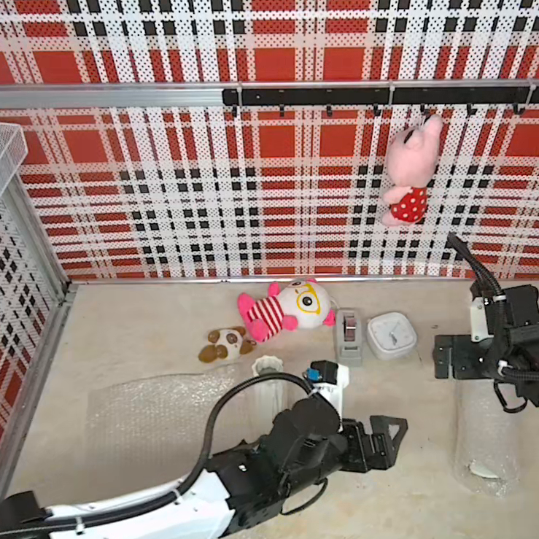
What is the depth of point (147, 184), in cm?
108.4
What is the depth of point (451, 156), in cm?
104.0
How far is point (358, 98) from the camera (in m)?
0.905
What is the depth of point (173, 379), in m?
1.035
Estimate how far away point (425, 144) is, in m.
0.923
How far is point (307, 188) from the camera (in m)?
1.106
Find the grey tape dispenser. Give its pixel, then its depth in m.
(351, 322), 1.090 m
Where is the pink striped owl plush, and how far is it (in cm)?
(303, 304), 109.0 cm
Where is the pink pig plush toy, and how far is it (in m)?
(413, 155), 0.926 m
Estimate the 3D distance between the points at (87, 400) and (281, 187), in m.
0.574
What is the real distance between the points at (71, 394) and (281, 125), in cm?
65.7
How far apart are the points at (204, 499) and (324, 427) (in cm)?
14.7
